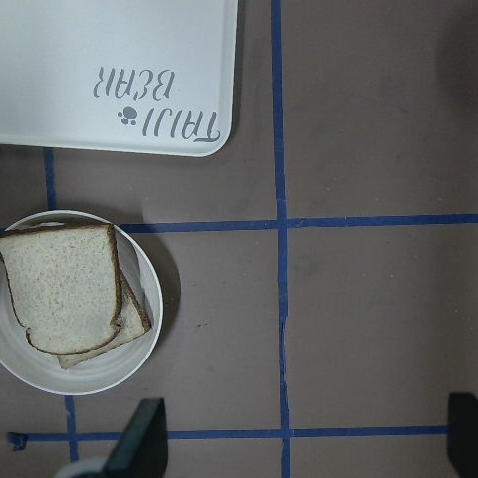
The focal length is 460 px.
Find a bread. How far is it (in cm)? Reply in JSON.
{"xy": [63, 268], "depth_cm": 46.2}
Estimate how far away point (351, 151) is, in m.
0.48
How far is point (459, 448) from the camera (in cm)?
13.6
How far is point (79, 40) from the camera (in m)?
0.47
